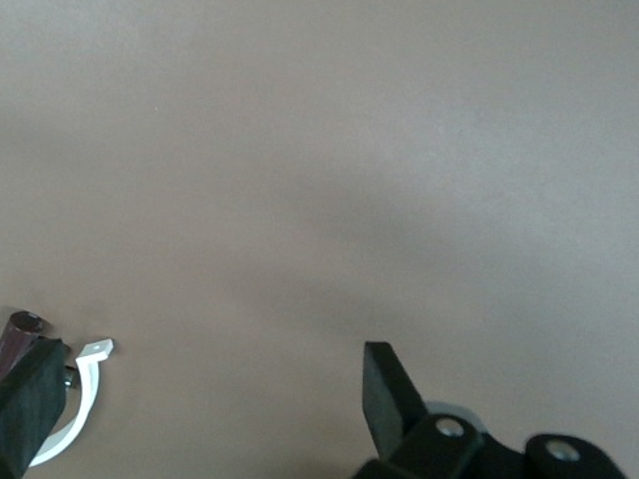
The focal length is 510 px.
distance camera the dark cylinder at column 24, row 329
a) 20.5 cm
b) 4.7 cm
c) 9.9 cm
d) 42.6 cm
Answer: d) 42.6 cm
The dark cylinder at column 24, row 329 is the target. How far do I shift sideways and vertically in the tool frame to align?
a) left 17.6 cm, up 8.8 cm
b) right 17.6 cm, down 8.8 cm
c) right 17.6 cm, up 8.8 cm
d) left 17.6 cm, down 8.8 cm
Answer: d) left 17.6 cm, down 8.8 cm
